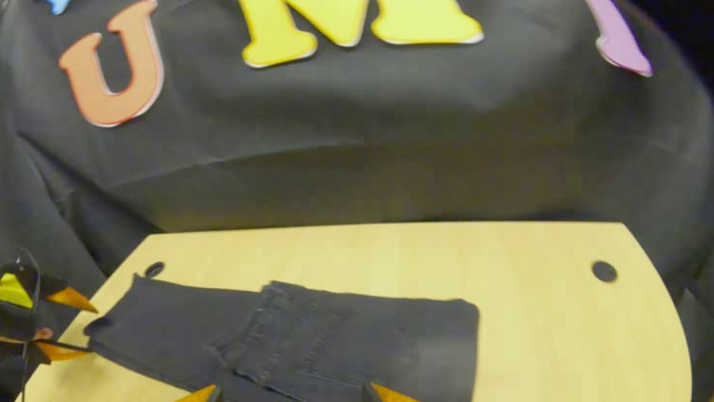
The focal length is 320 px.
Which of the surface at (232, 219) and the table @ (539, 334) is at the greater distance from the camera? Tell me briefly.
It's the surface at (232, 219).
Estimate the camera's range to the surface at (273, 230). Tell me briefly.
Depth: 63.3 cm.
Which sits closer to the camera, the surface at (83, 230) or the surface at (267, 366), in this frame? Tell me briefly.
It looks like the surface at (267, 366) is nearer.
